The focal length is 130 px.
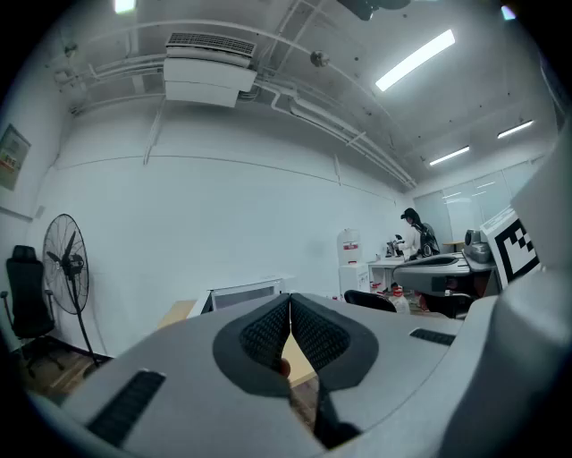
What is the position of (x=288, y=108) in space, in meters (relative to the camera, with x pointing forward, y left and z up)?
(1.358, -0.012, 1.483)

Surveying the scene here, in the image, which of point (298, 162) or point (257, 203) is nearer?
point (257, 203)

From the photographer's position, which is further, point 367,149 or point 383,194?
point 383,194

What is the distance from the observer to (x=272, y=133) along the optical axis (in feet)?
5.33

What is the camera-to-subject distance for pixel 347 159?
7.650ft

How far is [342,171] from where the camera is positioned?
217.4 centimetres

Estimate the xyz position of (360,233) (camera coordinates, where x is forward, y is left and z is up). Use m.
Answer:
(2.087, -1.220, -0.085)

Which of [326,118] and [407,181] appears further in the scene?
[407,181]

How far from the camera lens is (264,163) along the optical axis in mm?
1480

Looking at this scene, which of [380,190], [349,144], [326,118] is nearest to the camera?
[326,118]

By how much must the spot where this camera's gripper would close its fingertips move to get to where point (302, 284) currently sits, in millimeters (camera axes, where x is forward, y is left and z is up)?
(1320, -161, -581)

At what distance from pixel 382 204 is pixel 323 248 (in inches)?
84.45

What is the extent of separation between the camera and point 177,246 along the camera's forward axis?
3.143ft

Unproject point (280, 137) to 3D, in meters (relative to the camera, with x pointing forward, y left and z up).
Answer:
(1.676, 0.099, 1.264)

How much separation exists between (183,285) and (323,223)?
65.17 inches

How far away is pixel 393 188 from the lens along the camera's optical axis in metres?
3.36

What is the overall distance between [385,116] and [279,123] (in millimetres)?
2418

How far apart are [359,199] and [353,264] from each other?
1.28m

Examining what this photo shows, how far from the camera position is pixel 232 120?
1387 millimetres

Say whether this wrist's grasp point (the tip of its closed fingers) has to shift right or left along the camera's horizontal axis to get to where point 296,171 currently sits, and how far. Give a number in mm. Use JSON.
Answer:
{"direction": "right", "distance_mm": 109}

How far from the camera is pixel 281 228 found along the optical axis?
144.0 cm

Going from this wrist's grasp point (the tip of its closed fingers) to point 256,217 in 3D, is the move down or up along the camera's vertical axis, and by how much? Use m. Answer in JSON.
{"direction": "up", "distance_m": 0.155}

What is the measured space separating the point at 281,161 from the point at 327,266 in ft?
4.75

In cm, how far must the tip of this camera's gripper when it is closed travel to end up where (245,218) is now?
125.0

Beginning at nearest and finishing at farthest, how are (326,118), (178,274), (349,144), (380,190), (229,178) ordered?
1. (178,274)
2. (229,178)
3. (326,118)
4. (349,144)
5. (380,190)

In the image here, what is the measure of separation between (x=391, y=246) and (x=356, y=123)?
7.865 feet

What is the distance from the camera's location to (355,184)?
7.478 feet
